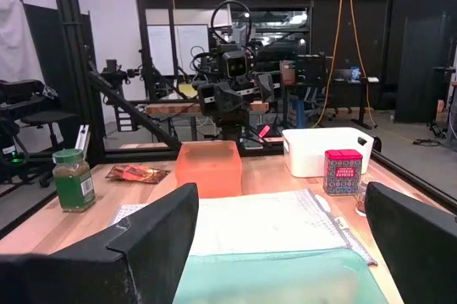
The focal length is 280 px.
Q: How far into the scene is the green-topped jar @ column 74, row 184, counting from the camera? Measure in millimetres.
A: 472 mm.
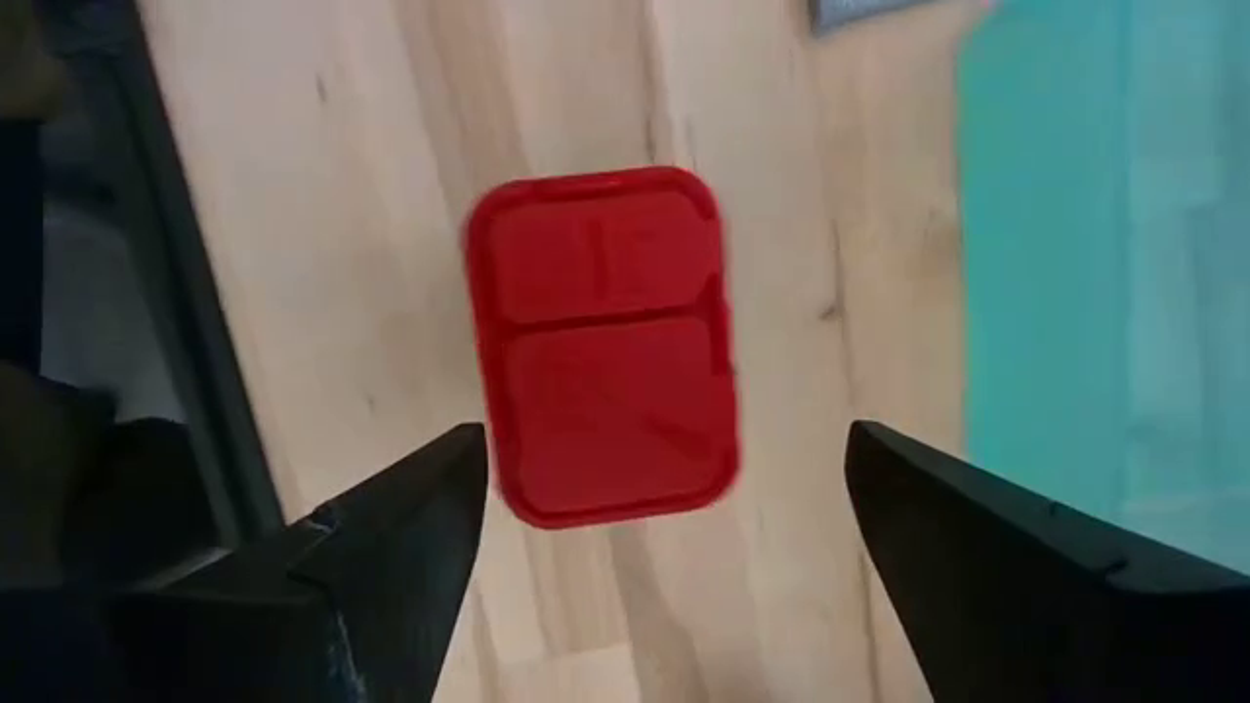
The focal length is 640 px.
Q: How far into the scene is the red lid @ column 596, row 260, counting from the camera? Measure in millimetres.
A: 116 mm.
